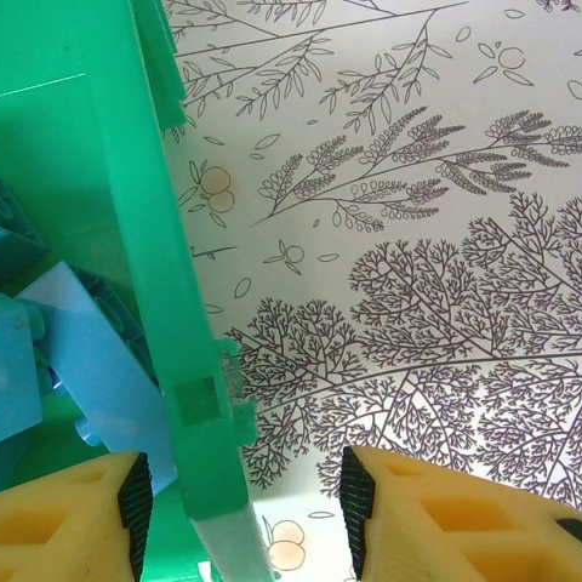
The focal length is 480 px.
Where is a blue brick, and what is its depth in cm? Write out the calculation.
Pixel: (92, 340)
Endpoints: (55, 266), (160, 489)
Span in the image = √((160 - 55)² + (489 - 266)²) = 246 px
Real span ≈ 6.3 cm
Depth = focal length · real span / span in the image = 480 · 6.3 / 246 = 12.3 cm
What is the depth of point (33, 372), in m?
0.114
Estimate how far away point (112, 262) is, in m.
0.154
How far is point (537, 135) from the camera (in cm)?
15.3
